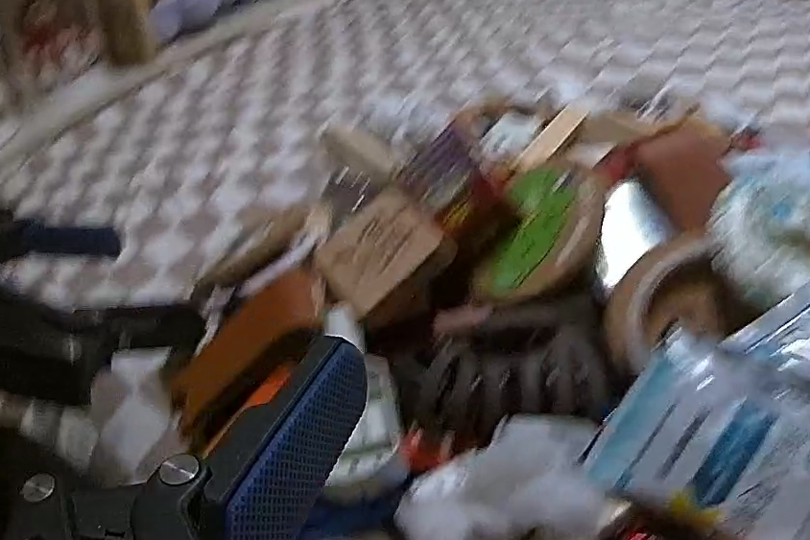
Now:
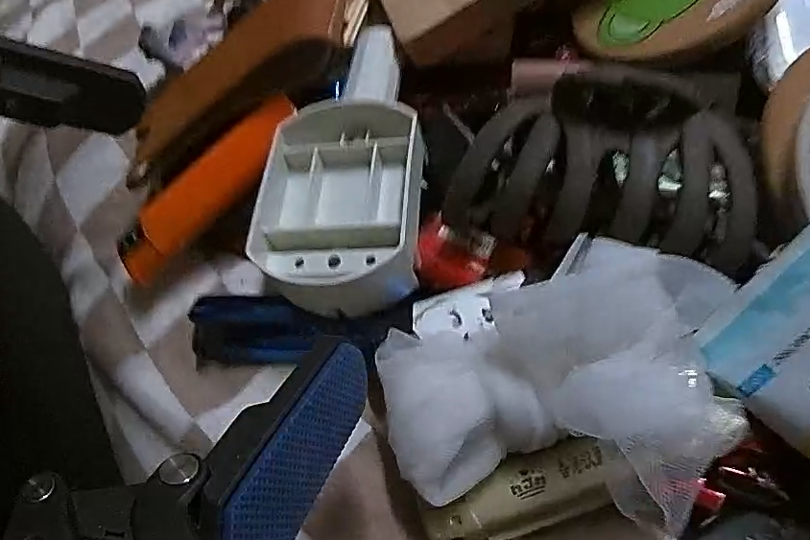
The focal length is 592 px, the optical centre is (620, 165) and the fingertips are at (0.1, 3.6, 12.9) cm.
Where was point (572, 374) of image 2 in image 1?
[517, 491]
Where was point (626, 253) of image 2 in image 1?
[531, 422]
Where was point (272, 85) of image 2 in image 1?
[277, 360]
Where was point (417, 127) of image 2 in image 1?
[387, 370]
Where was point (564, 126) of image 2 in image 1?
[479, 356]
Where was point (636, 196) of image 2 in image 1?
[530, 391]
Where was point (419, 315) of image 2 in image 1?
[417, 486]
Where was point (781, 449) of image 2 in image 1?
[655, 517]
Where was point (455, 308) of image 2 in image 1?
[439, 476]
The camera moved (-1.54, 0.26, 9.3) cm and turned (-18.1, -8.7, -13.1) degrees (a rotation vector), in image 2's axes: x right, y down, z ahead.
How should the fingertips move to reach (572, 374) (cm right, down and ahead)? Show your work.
In image 1: (517, 491)
Lens distortion: too large to triangulate
Depth by eye ~ 11.6 cm
Right of the camera ~ -1.0 cm
Down from the camera ~ 4.3 cm
From the fingertips = (right, down, depth) - fingertips = (-1.0, 4.3, 11.6) - (0.1, 3.6, 12.9) = (-1.1, 0.7, -1.3) cm
Is that point where the fingertips would close? yes
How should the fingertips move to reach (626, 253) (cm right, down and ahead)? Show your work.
In image 1: (531, 422)
Lens distortion: too large to triangulate
Depth by eye ~ 12.9 cm
Right of the camera = (x - centre x) * depth / focal length = (626 - 620) * 12.9 / 592 = 0.1 cm
Down from the camera = (y - centre y) * depth / focal length = (253 - 165) * 12.9 / 592 = 1.9 cm
From the fingertips = (right, down, depth) - fingertips = (0.1, 1.9, 12.9) - (0.1, 3.6, 12.9) = (0.0, -1.7, 0.0) cm
Is that point where the fingertips would close? maybe
